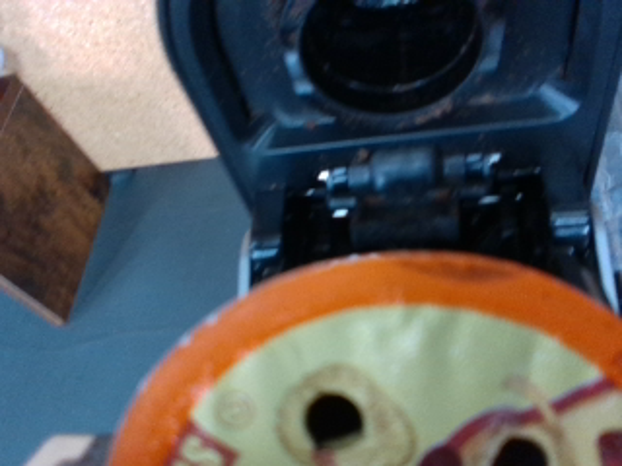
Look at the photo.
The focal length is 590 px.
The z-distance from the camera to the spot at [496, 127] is 179 millimetres.
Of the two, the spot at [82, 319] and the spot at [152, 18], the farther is the spot at [82, 319].
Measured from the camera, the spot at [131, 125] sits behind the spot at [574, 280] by 421 millimetres.
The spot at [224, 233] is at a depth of 564 millimetres.
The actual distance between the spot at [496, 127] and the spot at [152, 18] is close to 383 millimetres.
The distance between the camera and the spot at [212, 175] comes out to 611 millimetres.
